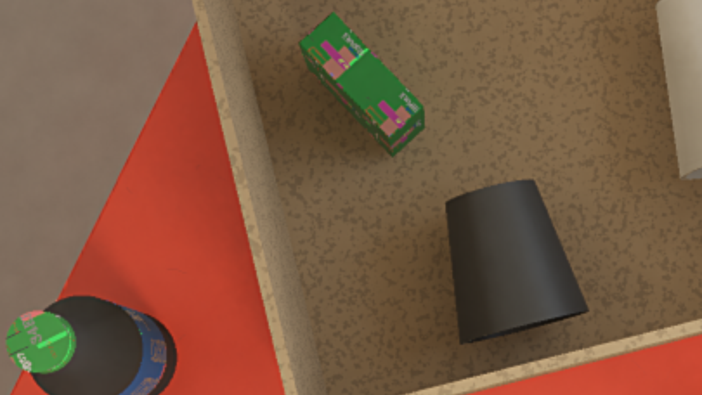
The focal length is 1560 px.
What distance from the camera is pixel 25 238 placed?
5.658 ft

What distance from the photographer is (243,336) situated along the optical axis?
100.6 centimetres

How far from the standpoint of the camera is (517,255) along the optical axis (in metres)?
0.924

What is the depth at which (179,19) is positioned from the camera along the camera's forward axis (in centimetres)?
174.9
